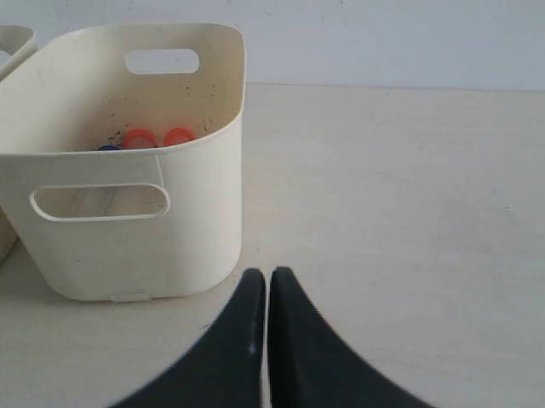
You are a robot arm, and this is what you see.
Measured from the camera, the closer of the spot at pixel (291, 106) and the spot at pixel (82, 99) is the spot at pixel (82, 99).
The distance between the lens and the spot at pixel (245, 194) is 16.9 inches.
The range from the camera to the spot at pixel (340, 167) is 18.4 inches.
